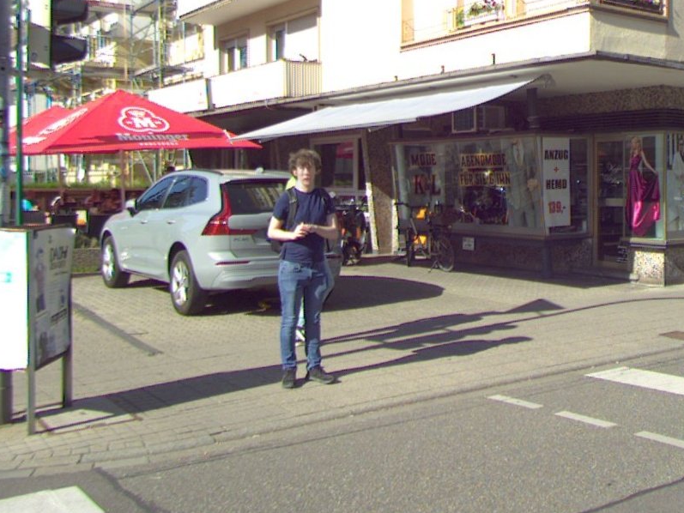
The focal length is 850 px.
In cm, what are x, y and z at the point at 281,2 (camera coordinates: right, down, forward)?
(-153, -631, 2194)

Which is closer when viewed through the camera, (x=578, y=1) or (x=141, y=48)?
(x=578, y=1)

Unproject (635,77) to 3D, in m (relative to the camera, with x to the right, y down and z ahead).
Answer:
(4.20, -2.45, 11.63)

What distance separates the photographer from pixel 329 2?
1671cm

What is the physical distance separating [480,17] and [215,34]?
47.0 ft

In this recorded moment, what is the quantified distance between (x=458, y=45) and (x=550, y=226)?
3.25 m

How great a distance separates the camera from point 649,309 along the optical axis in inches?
387

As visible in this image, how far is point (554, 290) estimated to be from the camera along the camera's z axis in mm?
11441

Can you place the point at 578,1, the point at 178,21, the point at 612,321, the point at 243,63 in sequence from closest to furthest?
the point at 612,321 → the point at 578,1 → the point at 243,63 → the point at 178,21

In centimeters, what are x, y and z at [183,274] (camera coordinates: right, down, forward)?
(-181, 18, 1030)

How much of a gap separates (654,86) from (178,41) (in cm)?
1961

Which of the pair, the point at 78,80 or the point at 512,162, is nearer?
the point at 512,162

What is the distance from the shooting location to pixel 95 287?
12507 mm

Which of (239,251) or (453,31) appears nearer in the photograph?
(239,251)

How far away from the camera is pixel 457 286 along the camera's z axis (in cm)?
1200

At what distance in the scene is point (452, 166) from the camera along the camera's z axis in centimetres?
1643

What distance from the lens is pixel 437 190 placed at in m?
16.6

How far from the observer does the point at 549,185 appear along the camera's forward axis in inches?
507

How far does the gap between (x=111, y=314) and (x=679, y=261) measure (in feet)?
25.5

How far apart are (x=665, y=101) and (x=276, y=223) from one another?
748 centimetres

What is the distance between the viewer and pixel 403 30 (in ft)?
47.8

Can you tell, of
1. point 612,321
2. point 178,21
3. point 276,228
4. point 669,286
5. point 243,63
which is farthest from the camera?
point 178,21

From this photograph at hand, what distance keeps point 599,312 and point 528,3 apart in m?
4.92
